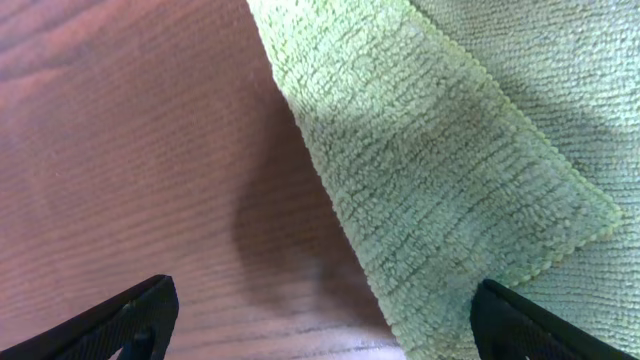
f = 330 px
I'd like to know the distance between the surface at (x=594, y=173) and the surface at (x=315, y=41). 8.6 cm.
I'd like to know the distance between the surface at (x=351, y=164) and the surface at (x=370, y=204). 1.4 cm.
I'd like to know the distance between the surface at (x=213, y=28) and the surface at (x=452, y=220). 11.1 cm.
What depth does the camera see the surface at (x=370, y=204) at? 10.0 cm.
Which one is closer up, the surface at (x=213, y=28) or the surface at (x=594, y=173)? The surface at (x=594, y=173).
